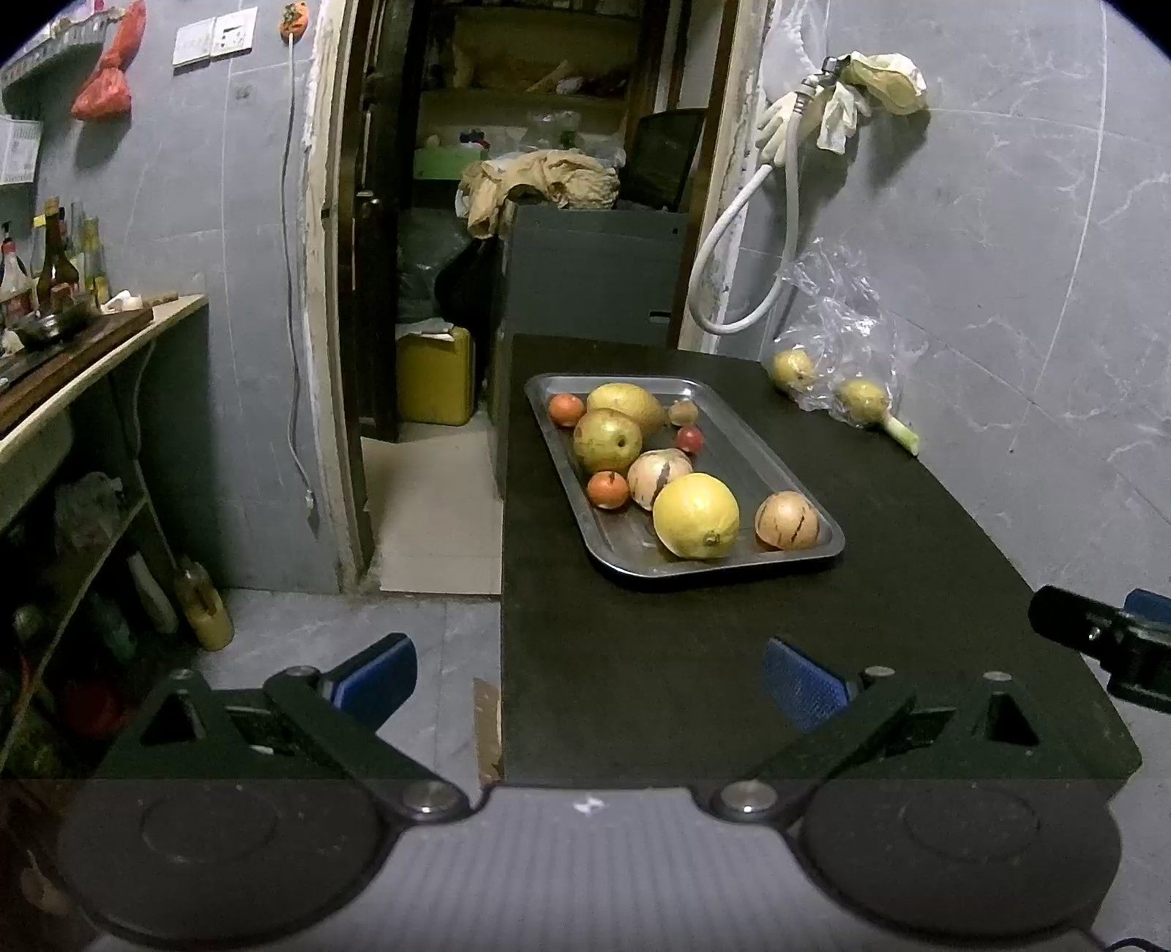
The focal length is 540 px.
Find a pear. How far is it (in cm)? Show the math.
Location: (606, 440)
Endpoints: (572, 441), (643, 443)
Size in pixels = √((643 − 572)² + (443 − 441)²) = 71 px
Physical size ≈ 5.2 cm
Distance = focal length × physical size ÷ size in pixels = 540 × 5.2 ÷ 71 = 39.5 cm
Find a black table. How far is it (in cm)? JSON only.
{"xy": [659, 660], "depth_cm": 28.8}
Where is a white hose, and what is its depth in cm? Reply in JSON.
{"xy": [792, 195], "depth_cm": 70.2}
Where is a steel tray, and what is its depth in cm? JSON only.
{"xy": [762, 451], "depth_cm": 47.8}
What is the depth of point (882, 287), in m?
0.62
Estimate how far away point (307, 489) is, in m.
1.05
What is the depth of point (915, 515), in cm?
45.9
